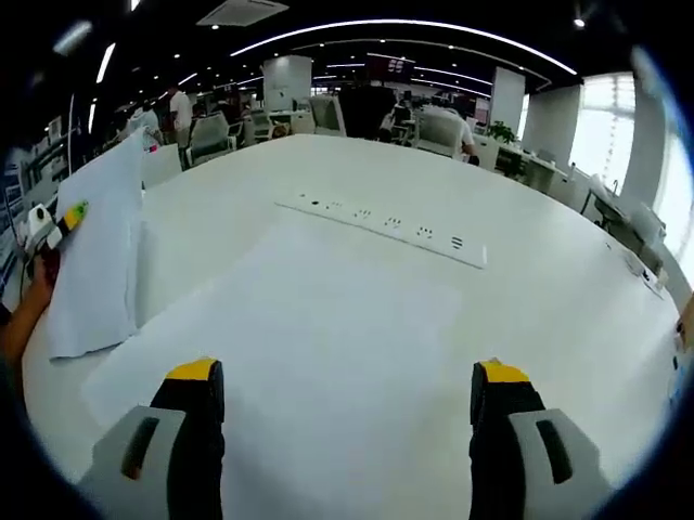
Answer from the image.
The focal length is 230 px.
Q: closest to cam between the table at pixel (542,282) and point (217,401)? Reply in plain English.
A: Of point (217,401) and the table at pixel (542,282), the one nearer the lens is point (217,401).
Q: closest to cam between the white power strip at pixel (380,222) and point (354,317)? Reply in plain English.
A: Of point (354,317) and the white power strip at pixel (380,222), the one nearer the lens is point (354,317).
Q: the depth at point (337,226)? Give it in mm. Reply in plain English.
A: The z-distance from the camera to point (337,226) is 272 millimeters.
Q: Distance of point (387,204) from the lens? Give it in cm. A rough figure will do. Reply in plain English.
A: The camera sees point (387,204) at a depth of 33 centimeters.
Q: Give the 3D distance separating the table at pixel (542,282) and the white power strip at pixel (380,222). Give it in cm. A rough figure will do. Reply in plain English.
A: The direct distance between the table at pixel (542,282) and the white power strip at pixel (380,222) works out to 23 centimeters.
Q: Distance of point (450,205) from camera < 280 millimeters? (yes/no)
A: no
